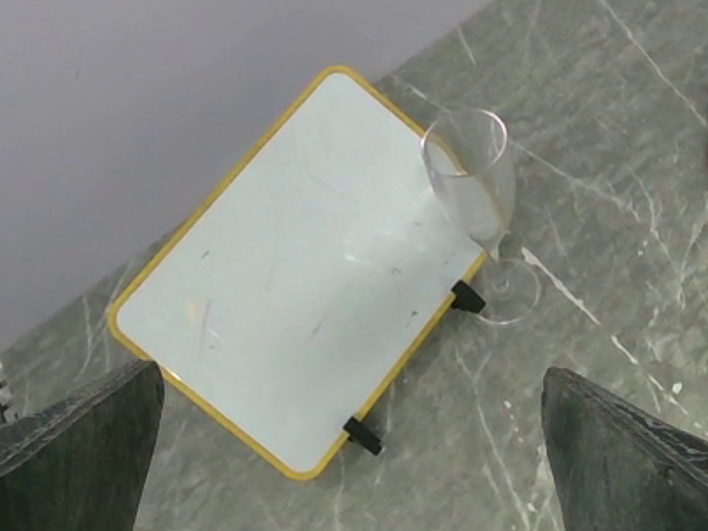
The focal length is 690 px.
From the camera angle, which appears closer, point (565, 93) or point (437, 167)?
point (437, 167)

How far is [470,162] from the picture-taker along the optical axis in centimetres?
45.3

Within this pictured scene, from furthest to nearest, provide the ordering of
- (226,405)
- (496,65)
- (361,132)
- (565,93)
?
(496,65), (565,93), (361,132), (226,405)

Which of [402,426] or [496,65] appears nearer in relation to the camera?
[402,426]

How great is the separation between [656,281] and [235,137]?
43.2 centimetres

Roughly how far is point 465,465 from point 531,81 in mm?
396

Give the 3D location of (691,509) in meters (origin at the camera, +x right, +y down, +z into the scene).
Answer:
(0.041, 0.029, 0.081)

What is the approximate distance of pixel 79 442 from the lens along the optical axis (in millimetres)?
106

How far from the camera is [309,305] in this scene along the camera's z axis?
1.851ft

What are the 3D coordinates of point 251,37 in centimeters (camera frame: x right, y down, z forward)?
(-9.6, -21.4, 65.5)

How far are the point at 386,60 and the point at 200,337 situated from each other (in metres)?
0.389

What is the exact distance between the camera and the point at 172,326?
0.543m

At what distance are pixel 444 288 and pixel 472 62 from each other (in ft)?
0.949

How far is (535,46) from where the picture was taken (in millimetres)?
729

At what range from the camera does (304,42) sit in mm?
690

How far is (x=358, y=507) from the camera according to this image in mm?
548

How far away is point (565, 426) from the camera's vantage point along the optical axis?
13.1 cm

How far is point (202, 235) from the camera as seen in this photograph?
55.8 centimetres

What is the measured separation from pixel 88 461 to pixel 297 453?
45.1 centimetres

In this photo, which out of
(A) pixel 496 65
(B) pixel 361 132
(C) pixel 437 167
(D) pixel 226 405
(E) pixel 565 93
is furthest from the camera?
(A) pixel 496 65

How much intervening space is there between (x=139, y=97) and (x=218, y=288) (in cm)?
21.1

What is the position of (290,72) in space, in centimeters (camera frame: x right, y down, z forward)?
(-6.5, -19.5, 70.6)

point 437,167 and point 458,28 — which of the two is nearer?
point 437,167
